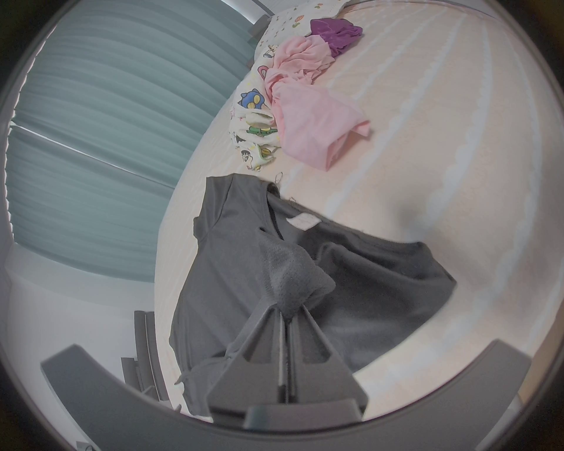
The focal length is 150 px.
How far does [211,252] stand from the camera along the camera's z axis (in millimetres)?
285

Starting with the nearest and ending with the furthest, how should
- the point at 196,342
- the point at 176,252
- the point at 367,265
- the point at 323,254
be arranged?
the point at 367,265
the point at 323,254
the point at 196,342
the point at 176,252

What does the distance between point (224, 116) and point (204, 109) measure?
2.322 feet

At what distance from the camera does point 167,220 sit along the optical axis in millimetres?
850

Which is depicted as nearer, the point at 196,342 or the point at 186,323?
the point at 196,342

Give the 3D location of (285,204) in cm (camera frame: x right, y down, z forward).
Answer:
(0.4, -2.4, 17.4)

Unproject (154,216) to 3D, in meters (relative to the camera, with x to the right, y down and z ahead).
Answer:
(-1.355, -0.094, 1.327)

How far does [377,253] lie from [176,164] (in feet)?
5.298

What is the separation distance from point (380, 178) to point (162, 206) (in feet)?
5.890

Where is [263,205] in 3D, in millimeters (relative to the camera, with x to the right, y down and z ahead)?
(-24, -26, 194)

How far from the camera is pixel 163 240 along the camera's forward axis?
78.0 cm

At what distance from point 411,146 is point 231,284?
275 millimetres

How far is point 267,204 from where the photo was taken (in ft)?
0.629

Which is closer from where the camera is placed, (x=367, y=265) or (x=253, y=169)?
(x=367, y=265)

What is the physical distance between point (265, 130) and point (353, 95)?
0.141m

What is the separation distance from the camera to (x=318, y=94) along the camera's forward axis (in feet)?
0.434

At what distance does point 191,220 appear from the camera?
1.436ft

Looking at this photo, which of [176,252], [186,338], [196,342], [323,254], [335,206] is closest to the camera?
[323,254]

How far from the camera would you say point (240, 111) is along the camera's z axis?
0.192 metres

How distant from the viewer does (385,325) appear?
0.086m

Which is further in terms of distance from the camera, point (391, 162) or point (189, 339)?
point (189, 339)

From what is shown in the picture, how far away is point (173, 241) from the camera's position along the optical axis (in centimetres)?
56.1

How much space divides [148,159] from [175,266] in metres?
1.233
